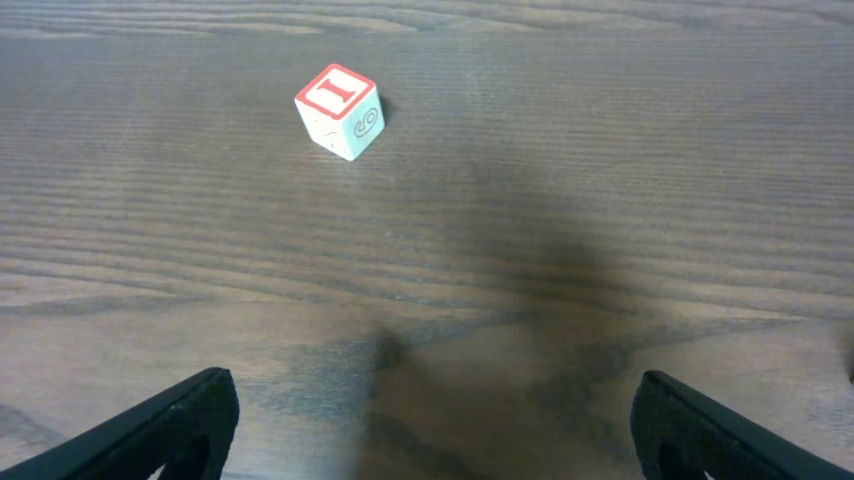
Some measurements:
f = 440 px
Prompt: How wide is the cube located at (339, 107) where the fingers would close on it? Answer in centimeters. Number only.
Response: 4.1

